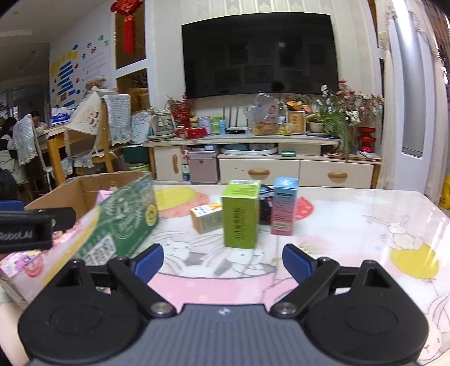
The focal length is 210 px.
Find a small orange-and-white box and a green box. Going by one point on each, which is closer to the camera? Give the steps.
Small orange-and-white box: at (206, 217), depth ≈ 34.0 cm
Green box: at (240, 214), depth ≈ 28.1 cm
Compare the depths: 28.1 < 34.0
Closer: green box
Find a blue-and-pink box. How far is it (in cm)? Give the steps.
Location: (284, 208)
Edge pixels: (281, 235), (286, 177)
Size in the image = √((286 - 281)² + (235 - 177)²) = 58 px
Physical size ≈ 9.1 cm
Depth = focal length × physical size / size in the image = 210 × 9.1 / 58 = 32.9 cm
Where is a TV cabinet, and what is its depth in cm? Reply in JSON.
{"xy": [258, 168], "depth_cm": 131.5}
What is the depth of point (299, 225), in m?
0.345
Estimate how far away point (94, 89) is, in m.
1.192
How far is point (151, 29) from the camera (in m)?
1.315
